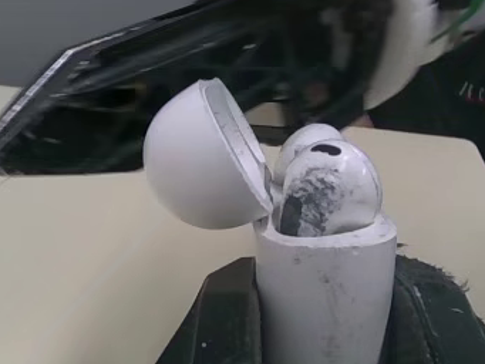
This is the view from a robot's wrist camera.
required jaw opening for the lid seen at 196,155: 0.7 inches
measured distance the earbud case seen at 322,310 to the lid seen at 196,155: 1.1 inches
